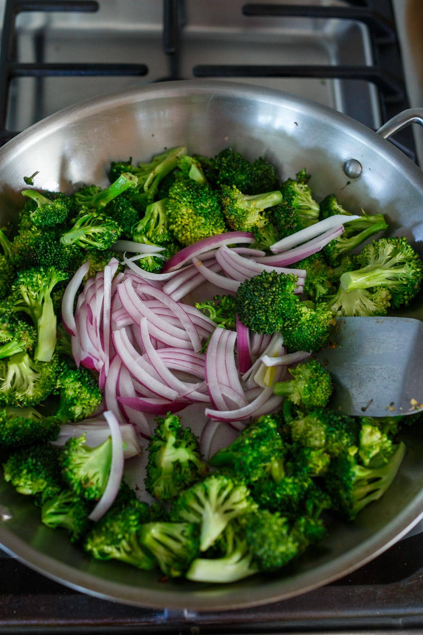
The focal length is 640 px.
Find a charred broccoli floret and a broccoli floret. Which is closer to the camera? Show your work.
Charred broccoli floret: pixel (172, 459), depth ≈ 41.5 cm
Broccoli floret: pixel (38, 304), depth ≈ 46.4 cm
Depths: 41.5 < 46.4
Answer: charred broccoli floret
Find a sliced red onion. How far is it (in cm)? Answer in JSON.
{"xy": [113, 470], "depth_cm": 40.6}
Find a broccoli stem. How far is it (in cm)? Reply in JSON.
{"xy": [372, 278], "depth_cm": 47.5}
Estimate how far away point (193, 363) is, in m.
0.482
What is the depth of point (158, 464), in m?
0.416
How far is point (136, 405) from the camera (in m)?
0.457
